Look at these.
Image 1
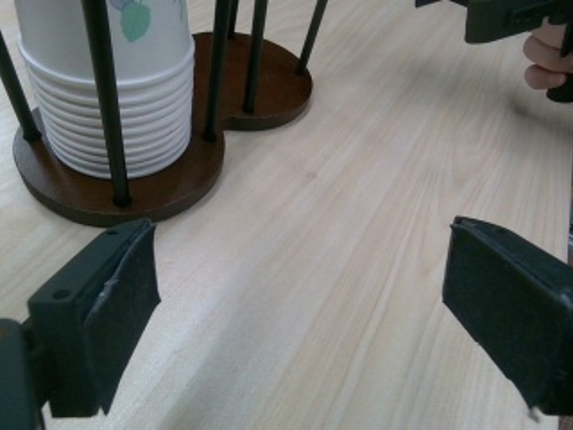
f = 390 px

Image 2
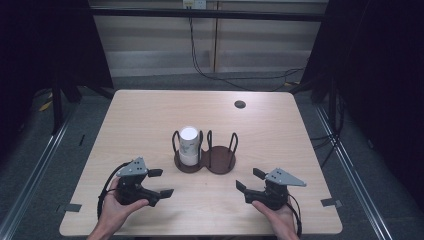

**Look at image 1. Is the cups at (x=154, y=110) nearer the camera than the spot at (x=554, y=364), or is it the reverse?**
spot at (x=554, y=364)

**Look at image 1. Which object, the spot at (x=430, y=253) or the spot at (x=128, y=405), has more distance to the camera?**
spot at (x=430, y=253)

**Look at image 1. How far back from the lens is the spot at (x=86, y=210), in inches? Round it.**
7

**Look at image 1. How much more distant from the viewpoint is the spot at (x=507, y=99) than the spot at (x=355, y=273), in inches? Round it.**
6

